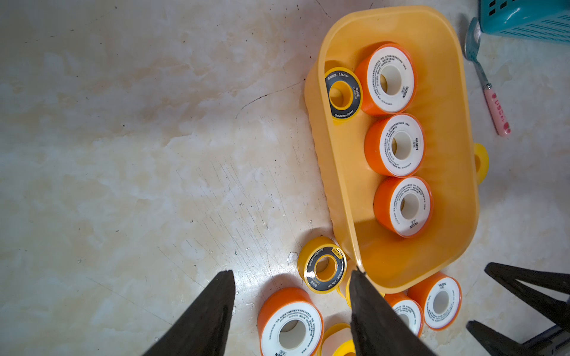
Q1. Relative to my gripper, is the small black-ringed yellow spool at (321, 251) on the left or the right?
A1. right

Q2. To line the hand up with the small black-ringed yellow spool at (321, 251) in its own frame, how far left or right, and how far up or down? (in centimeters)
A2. right by 3.8 cm, then down by 8.3 cm

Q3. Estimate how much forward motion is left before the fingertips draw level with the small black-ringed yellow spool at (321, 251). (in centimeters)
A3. 9.6 cm

